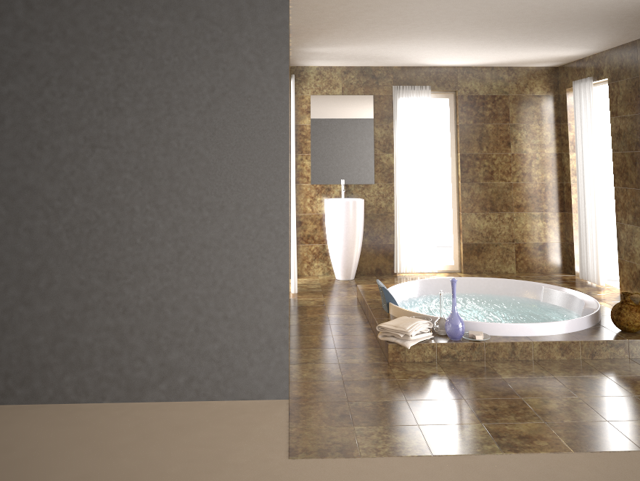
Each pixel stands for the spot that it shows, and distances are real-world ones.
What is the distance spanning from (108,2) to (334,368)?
109 inches

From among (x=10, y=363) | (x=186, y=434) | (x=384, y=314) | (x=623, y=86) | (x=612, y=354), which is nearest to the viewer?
(x=186, y=434)

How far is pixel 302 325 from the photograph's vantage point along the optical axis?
5516mm

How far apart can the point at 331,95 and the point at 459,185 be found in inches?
75.3

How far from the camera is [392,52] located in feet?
21.2

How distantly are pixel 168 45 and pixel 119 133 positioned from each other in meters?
0.60

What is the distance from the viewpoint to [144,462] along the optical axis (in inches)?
126

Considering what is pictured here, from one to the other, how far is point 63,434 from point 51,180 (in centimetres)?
135

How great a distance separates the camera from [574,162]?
750 cm

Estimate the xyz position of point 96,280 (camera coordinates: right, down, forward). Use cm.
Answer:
(-130, 22, 380)

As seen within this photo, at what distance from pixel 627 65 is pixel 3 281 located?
5.69 metres

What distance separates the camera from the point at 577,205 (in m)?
7.30

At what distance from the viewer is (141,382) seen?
12.7 feet

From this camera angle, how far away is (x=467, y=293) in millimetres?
6352

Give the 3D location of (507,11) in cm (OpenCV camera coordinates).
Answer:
(146, -173, 461)

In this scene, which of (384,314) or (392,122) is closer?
(384,314)

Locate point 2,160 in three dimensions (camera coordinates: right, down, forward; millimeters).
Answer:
(-1871, -459, 3682)

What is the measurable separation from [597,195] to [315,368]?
4068mm

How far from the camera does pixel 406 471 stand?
3.11 meters

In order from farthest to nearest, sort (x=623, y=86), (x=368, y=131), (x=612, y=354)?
1. (x=368, y=131)
2. (x=623, y=86)
3. (x=612, y=354)

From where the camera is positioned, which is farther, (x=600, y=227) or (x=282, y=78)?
(x=600, y=227)

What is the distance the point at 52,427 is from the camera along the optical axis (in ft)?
11.7

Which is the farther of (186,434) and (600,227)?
(600,227)
